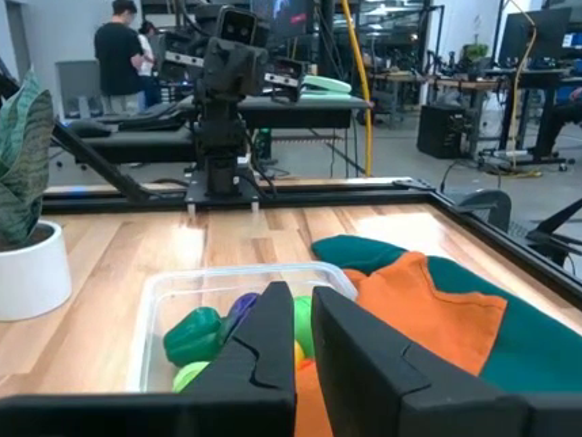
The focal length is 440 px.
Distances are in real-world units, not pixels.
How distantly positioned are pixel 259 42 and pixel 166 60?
130 millimetres

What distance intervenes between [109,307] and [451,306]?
0.35 metres

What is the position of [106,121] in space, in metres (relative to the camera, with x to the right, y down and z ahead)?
(-0.522, -0.274, 1.206)

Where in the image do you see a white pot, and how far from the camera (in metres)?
[19,269], 0.404 metres

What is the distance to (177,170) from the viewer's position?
104.3cm

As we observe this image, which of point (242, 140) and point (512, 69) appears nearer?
point (242, 140)

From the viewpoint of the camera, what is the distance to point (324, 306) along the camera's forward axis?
3.70 inches

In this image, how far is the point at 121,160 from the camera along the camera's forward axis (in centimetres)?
102.6

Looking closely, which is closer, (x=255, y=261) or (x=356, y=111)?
(x=255, y=261)

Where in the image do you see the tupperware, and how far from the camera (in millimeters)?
(178,296), 377 millimeters

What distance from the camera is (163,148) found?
1.03 meters

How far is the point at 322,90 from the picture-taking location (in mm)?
1099

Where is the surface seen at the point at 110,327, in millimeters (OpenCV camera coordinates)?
(-177, 107, 415)

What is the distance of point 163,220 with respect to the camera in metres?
0.70

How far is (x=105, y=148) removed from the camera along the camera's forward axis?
100.5 centimetres

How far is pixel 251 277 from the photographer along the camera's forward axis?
1.280ft

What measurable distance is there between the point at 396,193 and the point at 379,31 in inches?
194.95

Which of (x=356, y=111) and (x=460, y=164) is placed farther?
(x=460, y=164)

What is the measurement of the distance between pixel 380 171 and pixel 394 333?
456.4cm
